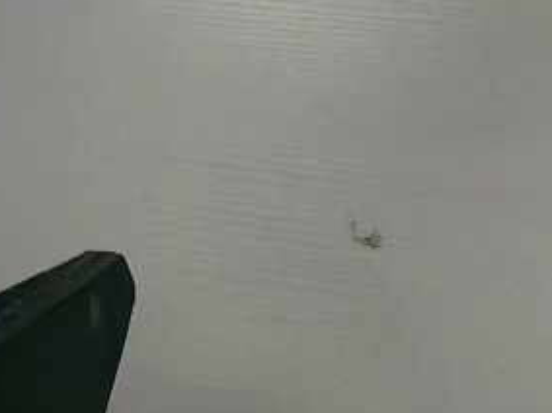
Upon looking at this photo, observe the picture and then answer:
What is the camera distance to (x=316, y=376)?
355 millimetres

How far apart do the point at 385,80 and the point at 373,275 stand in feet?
0.297

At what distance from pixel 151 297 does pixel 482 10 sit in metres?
0.204

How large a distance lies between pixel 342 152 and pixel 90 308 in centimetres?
23.2

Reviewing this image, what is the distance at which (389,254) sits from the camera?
35.1 cm

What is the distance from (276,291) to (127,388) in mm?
82

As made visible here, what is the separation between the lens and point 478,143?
34.6 centimetres

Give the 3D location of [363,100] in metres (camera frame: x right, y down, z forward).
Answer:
(0.041, -0.049, 0.352)

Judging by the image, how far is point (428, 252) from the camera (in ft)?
1.145

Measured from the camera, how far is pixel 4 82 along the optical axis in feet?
1.212

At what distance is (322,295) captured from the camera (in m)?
0.354

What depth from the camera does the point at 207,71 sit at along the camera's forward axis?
35.9 cm

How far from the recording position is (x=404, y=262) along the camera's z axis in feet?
1.149

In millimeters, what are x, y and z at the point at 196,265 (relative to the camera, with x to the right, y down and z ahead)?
(-36, 27, 361)

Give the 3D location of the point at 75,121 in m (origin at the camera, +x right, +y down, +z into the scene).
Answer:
(-0.092, -0.040, 0.366)

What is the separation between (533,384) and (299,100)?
0.171 metres

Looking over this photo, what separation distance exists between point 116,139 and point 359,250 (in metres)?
0.124

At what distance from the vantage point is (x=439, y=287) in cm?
34.8
